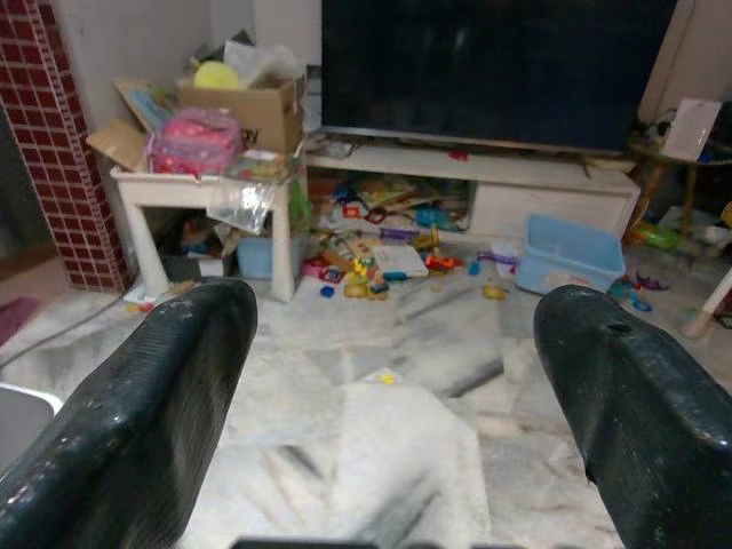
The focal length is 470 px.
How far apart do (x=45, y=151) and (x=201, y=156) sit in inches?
15.53

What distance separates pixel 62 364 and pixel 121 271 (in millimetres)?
325

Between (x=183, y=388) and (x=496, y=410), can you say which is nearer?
(x=183, y=388)

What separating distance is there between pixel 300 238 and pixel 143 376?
144.0cm

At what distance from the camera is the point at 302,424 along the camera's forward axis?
107.8 cm

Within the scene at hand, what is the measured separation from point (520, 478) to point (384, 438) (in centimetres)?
30.4

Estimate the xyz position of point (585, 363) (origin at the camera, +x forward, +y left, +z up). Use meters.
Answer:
(0.082, -0.038, -0.016)

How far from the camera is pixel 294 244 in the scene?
1427 millimetres

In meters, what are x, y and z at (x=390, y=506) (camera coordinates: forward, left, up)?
(0.935, -0.041, -0.466)

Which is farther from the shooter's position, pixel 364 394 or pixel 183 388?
pixel 364 394

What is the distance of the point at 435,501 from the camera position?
0.947 m

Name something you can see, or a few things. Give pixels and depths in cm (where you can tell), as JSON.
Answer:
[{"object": "cardboard box", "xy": [259, 108]}, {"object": "small white table", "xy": [200, 188], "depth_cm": 123.6}, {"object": "blue plastic bin", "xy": [567, 253]}, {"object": "pink bag", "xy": [198, 137], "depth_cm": 121.0}, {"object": "low white TV stand", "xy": [504, 188]}, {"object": "dark screen", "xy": [492, 64]}]

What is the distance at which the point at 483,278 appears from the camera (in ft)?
5.248

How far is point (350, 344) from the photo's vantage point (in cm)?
130.3

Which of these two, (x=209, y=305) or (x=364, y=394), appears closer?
(x=209, y=305)

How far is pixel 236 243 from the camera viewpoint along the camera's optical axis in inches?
56.36

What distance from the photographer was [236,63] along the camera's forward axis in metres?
1.356

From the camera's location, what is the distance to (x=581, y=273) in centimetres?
140.7
